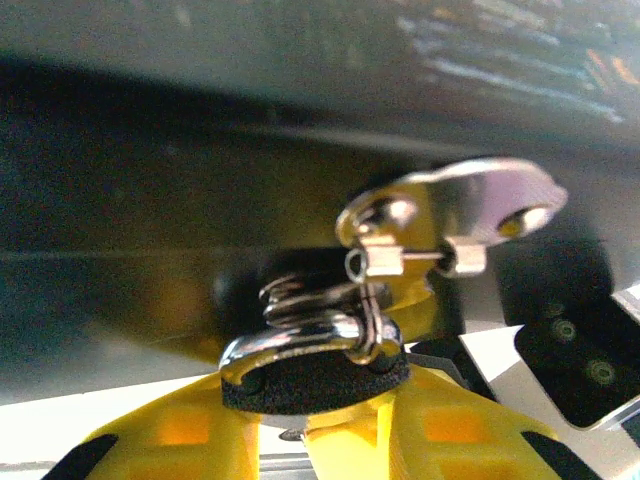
The estimated depth of the point at (306, 284) from the camera is 6.0 cm.
From the lens, the point at (295, 453) is about 40.9 cm away.
The estimated distance from the point at (292, 453) to the point at (589, 406) is 34.0 cm.
Of the two, the point at (589, 406) and the point at (491, 435), the one nearest the camera is the point at (491, 435).
From where the picture was taken, the point at (91, 428) is about 28.7 cm away.
